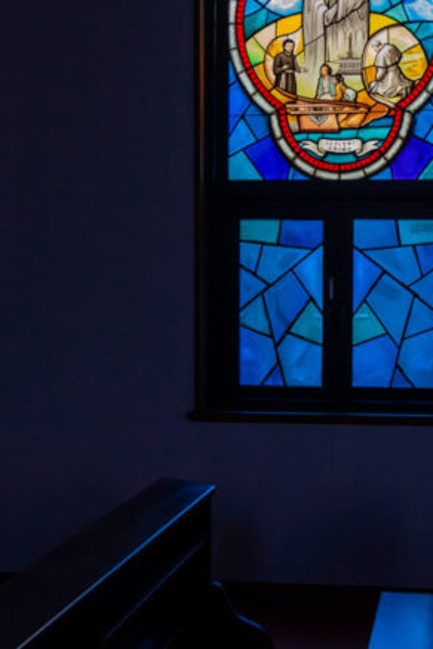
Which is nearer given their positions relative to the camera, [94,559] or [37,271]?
[94,559]

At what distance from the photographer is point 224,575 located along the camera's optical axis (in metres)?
3.92

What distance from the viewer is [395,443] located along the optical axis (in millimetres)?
3775

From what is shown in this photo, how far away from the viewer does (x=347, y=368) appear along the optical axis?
3.92 m

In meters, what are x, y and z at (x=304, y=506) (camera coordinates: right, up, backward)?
(0.36, -0.74, -3.86)

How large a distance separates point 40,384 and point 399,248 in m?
1.58

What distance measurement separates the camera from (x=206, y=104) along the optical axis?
397cm

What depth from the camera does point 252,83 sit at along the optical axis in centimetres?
397

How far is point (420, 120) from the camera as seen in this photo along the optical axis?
12.6 ft

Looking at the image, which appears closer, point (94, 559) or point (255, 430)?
point (94, 559)

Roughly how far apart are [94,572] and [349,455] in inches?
71.1

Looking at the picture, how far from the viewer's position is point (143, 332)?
399 centimetres

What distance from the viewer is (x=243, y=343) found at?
4.03m

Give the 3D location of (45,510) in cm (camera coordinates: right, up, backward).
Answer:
(-70, -77, -408)

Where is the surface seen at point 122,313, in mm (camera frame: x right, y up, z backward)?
(-378, 43, -4008)

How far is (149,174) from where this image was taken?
3971 mm

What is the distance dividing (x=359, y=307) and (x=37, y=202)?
1.39m

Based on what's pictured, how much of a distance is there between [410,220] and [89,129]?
1.35 metres

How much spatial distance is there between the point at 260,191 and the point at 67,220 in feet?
2.61

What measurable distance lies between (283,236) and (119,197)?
0.69m
